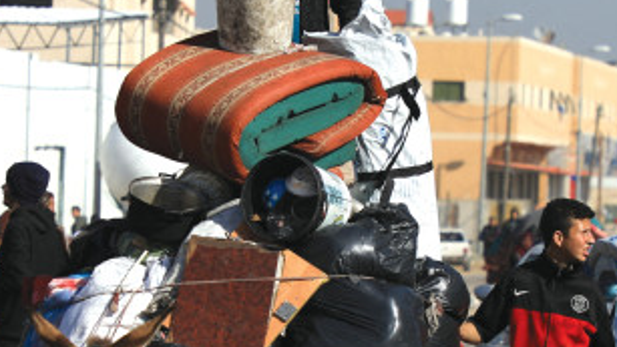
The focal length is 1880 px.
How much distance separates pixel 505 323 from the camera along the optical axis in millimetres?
8494

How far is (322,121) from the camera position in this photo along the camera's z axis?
7792 mm

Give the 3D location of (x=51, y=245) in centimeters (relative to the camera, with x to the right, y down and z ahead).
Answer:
(-145, 41, 1056)

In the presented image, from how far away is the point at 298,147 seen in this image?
7.73 m

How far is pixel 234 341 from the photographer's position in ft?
21.9

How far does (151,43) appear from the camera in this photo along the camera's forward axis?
222 feet

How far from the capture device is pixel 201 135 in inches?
300

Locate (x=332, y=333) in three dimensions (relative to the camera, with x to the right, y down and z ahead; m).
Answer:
(0.09, 0.60, 7.03)

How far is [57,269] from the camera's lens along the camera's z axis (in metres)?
10.6

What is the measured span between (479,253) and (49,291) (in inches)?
2627

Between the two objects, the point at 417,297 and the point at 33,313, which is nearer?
the point at 33,313

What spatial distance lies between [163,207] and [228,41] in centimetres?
96

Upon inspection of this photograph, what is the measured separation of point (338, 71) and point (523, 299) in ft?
5.00

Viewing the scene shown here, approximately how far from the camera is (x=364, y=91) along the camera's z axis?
797cm

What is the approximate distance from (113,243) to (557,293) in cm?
209

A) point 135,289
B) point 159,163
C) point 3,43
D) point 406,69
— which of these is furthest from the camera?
point 3,43

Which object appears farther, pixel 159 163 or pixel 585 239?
pixel 159 163

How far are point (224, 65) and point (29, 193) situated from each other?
9.68 ft

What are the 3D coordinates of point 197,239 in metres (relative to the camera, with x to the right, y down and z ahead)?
(-0.41, 0.24, 6.91)

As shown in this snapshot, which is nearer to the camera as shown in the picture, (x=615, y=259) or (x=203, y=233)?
(x=203, y=233)

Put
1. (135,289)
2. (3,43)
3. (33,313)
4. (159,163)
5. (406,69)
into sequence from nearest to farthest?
1. (33,313)
2. (135,289)
3. (406,69)
4. (159,163)
5. (3,43)

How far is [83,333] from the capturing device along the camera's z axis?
6.99 meters

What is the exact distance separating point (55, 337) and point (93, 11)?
151ft
